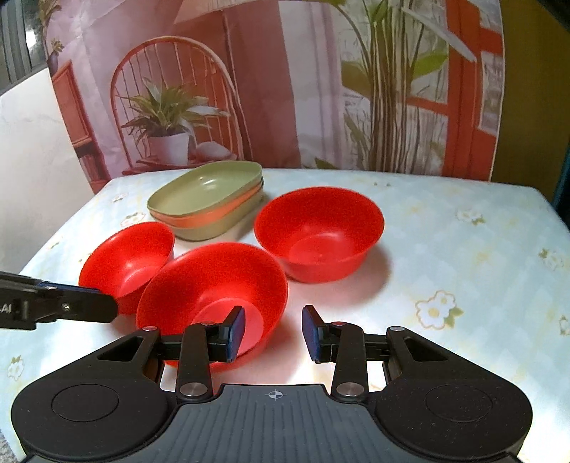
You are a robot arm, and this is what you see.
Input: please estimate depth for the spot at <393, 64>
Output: 32.8 cm
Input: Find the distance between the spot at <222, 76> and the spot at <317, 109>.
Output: 20.4 cm
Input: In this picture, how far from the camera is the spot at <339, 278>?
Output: 22.9 cm
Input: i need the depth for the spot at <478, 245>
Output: 24.3 cm
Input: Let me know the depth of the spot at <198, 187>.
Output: 39.8 cm
